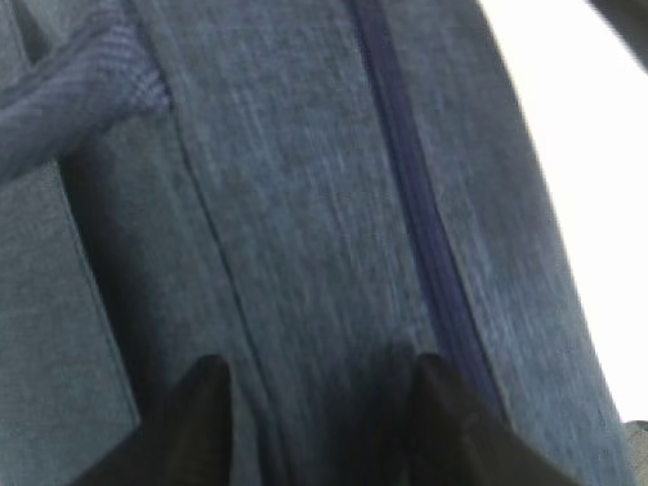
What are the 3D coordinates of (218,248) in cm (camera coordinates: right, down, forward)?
(-1.9, 0.1, 11.3)

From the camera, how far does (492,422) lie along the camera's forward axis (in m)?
0.094

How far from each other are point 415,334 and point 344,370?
0.67 inches

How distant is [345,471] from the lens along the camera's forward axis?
116 mm

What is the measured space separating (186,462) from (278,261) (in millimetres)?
41

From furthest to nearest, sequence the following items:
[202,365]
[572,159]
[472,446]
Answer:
[572,159], [202,365], [472,446]

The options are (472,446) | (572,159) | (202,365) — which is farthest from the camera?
(572,159)

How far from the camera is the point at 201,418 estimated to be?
93 mm

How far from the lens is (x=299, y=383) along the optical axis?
0.113m

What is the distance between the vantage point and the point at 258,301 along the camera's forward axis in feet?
0.371

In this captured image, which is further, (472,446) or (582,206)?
(582,206)

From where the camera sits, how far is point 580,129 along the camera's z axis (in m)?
0.411

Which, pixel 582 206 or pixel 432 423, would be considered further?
pixel 582 206

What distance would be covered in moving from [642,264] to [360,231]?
1.200 feet

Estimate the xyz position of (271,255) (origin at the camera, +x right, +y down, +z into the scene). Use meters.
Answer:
(-0.009, 0.002, 0.113)

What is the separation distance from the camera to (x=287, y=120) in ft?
0.381

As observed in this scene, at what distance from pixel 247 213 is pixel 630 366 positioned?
372 mm

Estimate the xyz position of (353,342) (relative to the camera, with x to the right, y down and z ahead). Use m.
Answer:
(0.005, 0.018, 0.117)

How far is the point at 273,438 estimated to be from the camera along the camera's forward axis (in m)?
0.114

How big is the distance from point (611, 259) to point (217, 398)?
37.0 centimetres

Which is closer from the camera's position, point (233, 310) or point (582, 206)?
point (233, 310)

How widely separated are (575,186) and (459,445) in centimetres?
35.2

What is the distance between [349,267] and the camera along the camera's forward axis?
0.118 metres
